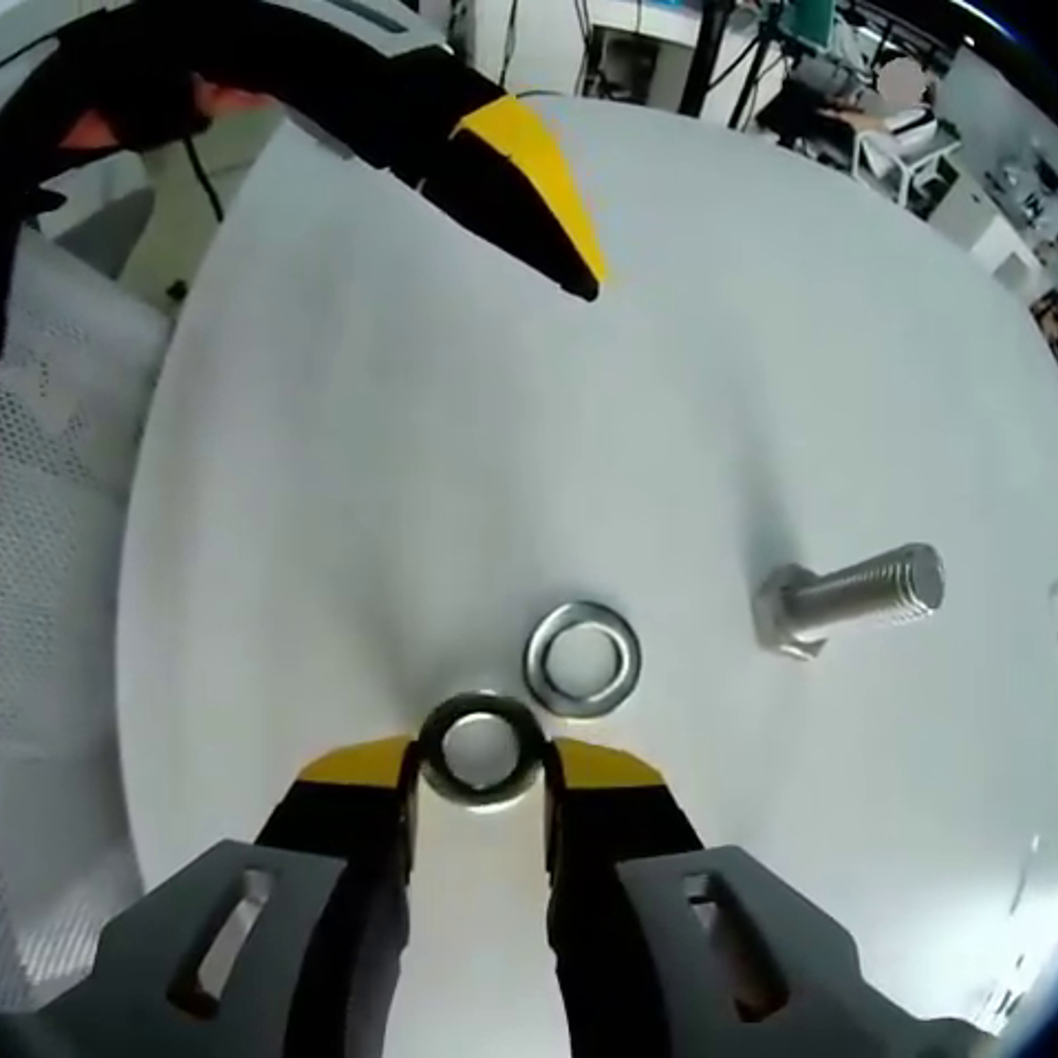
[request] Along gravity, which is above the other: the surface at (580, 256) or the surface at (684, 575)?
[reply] surface at (580, 256)
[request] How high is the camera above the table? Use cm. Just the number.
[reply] 13.6
